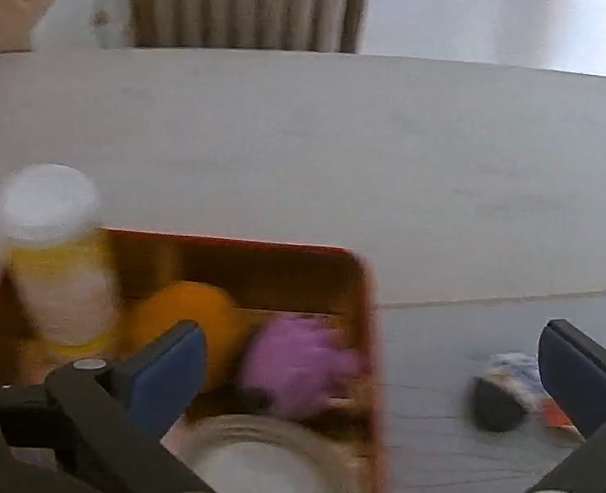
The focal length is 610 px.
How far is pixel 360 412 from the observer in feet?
0.851

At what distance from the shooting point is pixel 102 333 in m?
0.278

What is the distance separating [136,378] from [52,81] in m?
0.475

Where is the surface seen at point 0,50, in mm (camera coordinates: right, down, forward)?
(-318, -191, 552)

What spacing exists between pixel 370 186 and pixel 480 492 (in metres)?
0.232

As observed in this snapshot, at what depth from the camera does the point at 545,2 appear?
116.8cm

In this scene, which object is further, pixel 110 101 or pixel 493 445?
pixel 110 101

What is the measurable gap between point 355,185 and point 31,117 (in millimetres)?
278

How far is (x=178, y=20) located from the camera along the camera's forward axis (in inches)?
42.84

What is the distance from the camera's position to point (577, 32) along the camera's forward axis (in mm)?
1220

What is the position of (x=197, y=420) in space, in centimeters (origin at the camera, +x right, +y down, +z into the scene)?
(-5.3, 8.6, 29.2)

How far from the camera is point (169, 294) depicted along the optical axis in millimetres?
276

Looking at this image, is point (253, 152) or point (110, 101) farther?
point (110, 101)

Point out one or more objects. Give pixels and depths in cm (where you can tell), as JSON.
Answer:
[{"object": "white cap", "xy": [48, 204], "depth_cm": 23.4}, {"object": "purple toy", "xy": [299, 362], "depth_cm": 26.3}, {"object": "orange ball", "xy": [194, 311]}, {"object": "small black-and-white packet", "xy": [503, 394], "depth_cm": 29.6}, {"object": "red box", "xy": [364, 333], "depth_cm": 27.1}]

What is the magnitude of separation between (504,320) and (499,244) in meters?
0.067

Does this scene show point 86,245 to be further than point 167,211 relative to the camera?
No

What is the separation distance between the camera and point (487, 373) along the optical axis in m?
0.305

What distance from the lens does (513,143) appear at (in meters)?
0.479
